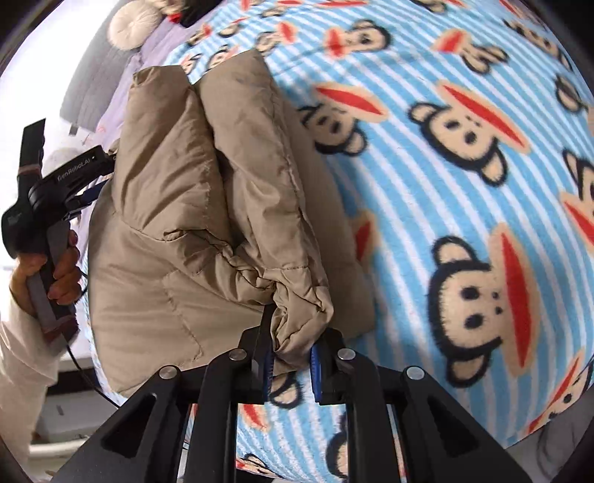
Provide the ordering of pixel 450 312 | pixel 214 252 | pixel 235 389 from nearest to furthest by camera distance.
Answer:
pixel 235 389
pixel 450 312
pixel 214 252

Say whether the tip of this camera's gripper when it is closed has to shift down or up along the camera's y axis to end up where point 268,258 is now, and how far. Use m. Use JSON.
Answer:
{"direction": "up", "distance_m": 0.034}

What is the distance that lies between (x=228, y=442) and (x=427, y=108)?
0.617 ft

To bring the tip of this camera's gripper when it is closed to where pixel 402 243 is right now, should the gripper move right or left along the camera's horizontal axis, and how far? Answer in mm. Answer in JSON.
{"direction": "right", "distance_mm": 60}

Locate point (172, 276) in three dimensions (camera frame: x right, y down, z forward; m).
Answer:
(-0.086, 0.017, 0.151)

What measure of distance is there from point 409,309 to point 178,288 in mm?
150

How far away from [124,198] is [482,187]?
0.792 ft

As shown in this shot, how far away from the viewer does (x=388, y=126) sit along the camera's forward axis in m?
0.121

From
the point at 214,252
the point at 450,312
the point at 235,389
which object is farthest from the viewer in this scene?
the point at 214,252

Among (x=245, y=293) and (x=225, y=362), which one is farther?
(x=245, y=293)

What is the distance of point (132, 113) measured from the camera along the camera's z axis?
0.392 feet

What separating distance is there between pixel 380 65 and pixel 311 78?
61 millimetres

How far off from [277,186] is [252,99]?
59mm

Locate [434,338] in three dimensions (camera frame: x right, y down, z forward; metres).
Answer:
(0.078, 0.046, 0.099)

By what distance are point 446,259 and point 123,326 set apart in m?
0.250

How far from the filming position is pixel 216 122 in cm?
11.6

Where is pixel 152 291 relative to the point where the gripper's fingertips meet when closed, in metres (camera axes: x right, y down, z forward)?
(-0.112, -0.006, 0.029)

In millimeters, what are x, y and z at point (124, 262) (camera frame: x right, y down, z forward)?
(-150, 8, 166)

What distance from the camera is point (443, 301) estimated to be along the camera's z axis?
99mm

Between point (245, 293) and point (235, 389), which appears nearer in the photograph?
point (235, 389)

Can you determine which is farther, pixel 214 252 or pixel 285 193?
pixel 214 252

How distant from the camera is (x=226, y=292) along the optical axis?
0.127 m

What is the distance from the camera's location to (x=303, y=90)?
0.518ft

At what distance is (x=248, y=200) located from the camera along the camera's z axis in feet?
0.353

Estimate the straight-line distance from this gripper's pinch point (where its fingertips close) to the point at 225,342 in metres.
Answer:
0.051

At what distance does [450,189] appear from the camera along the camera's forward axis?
0.101 meters

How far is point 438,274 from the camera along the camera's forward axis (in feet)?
0.335
